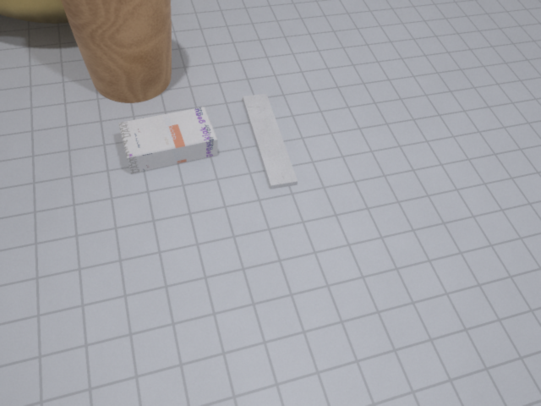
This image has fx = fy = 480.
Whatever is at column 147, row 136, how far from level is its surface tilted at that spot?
0 degrees
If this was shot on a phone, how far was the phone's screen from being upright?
55 degrees
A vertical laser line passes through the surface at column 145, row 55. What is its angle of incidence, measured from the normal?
86 degrees
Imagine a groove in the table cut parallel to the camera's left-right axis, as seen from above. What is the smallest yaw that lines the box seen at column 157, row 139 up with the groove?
20 degrees
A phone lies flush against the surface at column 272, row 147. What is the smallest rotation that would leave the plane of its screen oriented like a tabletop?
0 degrees
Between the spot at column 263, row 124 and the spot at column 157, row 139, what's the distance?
75 millimeters
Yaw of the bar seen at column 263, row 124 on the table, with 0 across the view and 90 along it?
75 degrees
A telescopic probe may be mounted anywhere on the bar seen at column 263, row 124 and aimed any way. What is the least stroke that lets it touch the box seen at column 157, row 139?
28 millimeters
